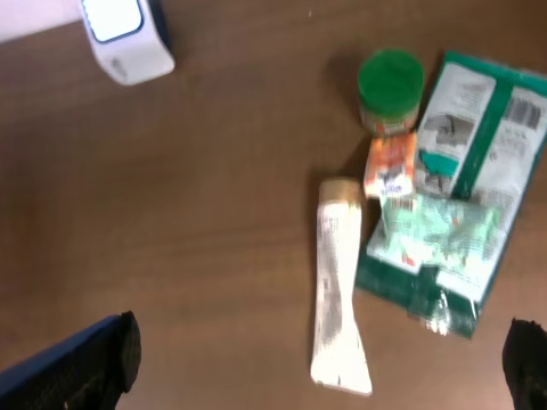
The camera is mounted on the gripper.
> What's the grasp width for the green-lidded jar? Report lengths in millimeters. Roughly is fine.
Just about 62 mm.
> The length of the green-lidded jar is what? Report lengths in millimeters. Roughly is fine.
It's 88 mm long.
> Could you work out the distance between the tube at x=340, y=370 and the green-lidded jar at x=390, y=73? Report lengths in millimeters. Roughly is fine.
About 316 mm.
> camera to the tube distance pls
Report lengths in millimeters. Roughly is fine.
Approximately 394 mm.
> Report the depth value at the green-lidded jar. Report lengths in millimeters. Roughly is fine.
Around 376 mm.
